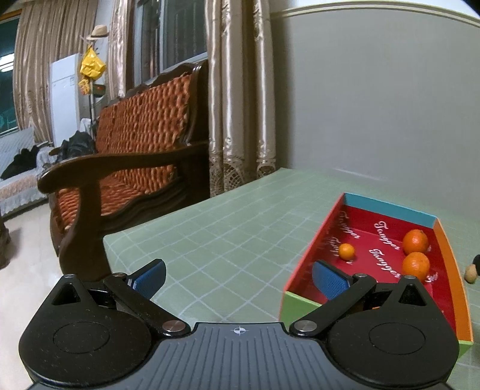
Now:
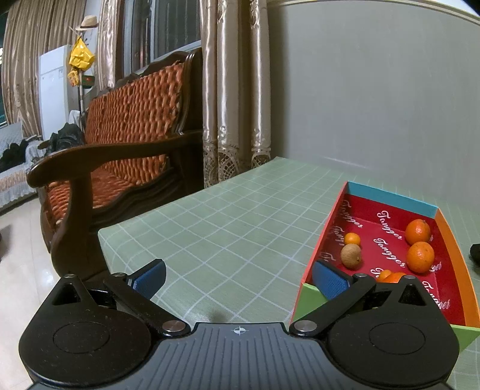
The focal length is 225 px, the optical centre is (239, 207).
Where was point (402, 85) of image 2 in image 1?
[404, 93]
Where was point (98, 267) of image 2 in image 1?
[103, 271]
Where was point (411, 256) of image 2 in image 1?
[405, 267]
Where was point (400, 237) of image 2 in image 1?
[397, 247]
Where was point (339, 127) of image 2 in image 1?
[343, 137]
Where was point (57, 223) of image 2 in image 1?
[66, 228]
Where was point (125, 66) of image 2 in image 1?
[135, 76]
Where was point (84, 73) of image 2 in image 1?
[95, 82]
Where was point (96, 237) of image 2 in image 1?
[101, 242]
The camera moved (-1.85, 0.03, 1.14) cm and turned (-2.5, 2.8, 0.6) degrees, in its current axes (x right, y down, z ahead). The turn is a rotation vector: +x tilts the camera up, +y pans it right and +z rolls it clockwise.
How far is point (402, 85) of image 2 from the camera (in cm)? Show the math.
Same point in image 1: (404, 93)
Lens distortion: too large to triangulate
Depth ≈ 39.8 cm
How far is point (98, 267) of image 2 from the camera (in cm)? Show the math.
Same point in image 1: (103, 271)
Lens distortion: too large to triangulate
Depth ≈ 56.5 cm
